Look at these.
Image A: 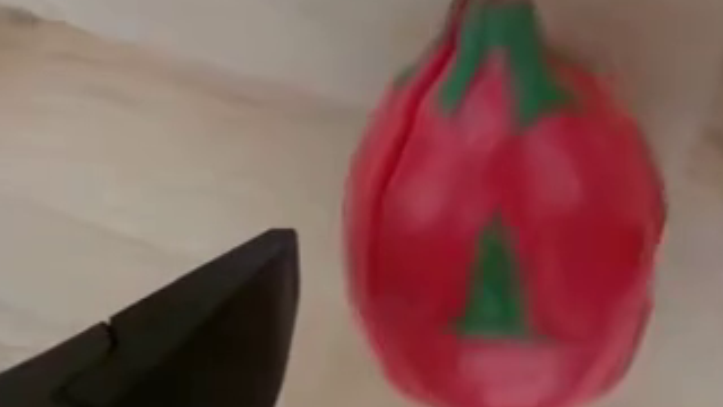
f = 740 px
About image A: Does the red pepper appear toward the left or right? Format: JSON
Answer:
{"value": "right"}
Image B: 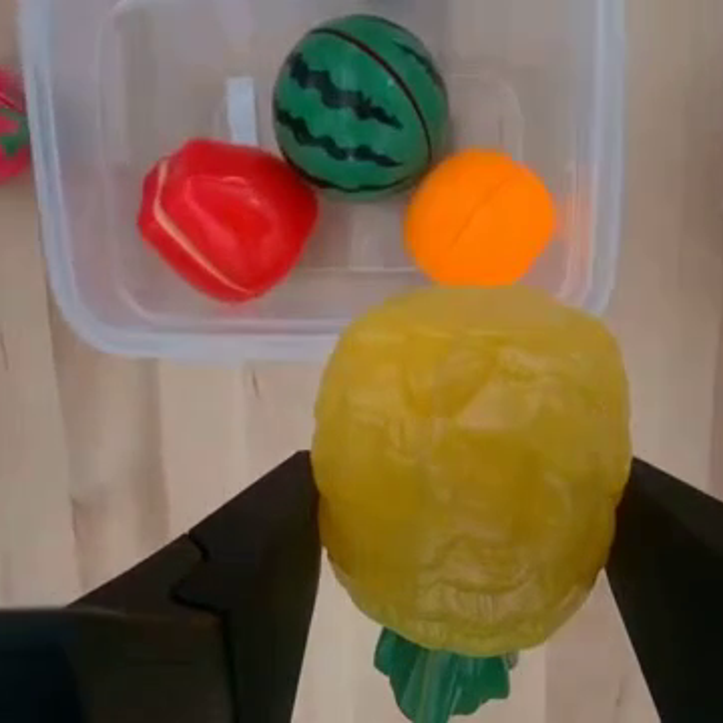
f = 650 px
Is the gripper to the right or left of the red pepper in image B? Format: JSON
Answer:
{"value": "right"}
